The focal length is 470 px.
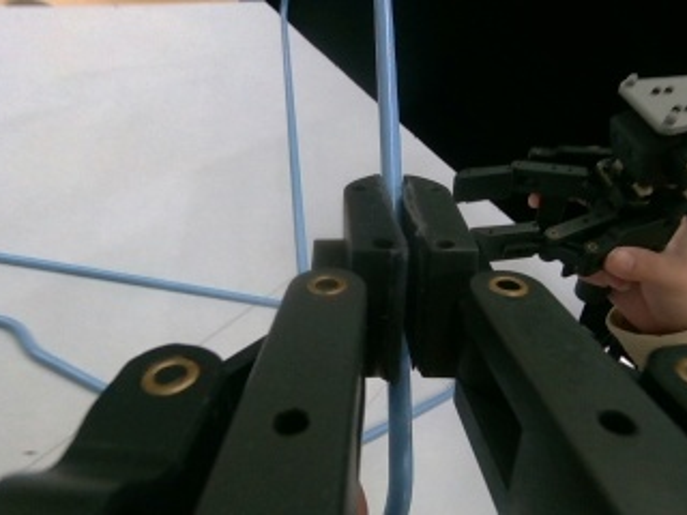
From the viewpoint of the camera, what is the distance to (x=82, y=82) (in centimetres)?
33.5

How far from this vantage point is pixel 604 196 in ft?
0.937

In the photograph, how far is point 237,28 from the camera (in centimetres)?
48.0

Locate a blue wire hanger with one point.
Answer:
(387, 106)

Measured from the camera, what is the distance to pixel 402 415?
3.90 inches

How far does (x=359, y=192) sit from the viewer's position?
0.115m

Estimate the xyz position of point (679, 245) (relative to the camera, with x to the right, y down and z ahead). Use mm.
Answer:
(204, -7, 273)

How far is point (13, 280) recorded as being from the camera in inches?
9.10

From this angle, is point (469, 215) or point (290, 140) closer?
point (290, 140)

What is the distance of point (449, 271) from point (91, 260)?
0.756 ft

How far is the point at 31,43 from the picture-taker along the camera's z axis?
335 mm

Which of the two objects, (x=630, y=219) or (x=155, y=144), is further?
(x=155, y=144)

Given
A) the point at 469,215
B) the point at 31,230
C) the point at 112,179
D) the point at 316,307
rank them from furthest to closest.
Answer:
the point at 469,215, the point at 112,179, the point at 31,230, the point at 316,307

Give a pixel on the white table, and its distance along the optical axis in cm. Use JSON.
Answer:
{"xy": [99, 129], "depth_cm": 31.5}

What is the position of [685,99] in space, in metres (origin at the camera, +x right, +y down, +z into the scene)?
(0.186, -0.086, 0.244)

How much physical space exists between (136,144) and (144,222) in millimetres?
69

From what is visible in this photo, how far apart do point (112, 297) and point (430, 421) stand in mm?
199

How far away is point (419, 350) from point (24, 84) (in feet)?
1.111

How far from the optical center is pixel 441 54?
3.049 feet
